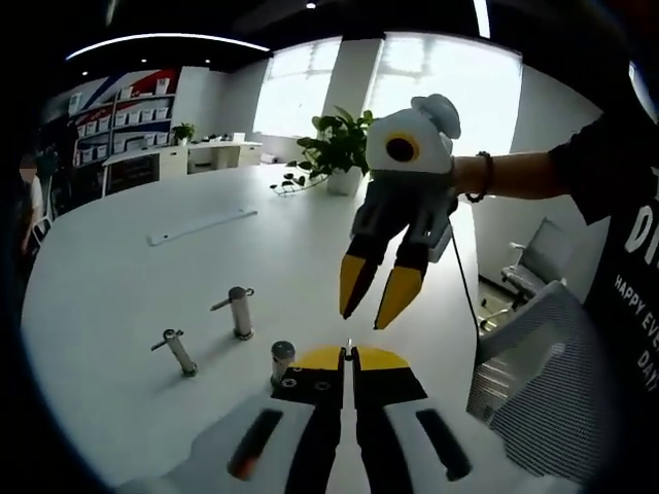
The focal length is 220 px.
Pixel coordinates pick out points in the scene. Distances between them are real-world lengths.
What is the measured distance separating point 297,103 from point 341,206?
10.660 feet

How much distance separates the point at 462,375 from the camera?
0.224 m

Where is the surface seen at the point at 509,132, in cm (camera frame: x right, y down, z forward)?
(173.4, -124.3, 152.8)

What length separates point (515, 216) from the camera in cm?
172.3

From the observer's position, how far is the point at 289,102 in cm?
299.1

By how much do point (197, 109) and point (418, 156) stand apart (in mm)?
5737

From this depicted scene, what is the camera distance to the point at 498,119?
5.064 ft

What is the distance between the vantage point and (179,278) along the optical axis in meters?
0.270

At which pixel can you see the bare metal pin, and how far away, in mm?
[283, 361], 153 mm

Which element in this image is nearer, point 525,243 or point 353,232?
point 353,232

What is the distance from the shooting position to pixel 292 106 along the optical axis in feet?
9.787

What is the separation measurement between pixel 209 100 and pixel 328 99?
11.534ft

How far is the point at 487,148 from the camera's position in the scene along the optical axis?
5.703ft

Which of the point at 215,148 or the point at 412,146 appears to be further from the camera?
the point at 215,148

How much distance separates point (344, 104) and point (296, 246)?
2.736m

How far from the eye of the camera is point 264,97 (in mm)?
3261

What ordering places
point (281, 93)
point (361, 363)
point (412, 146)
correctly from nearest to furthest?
point (361, 363), point (412, 146), point (281, 93)

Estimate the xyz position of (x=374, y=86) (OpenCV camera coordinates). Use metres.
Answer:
(0.388, -2.068, 2.163)
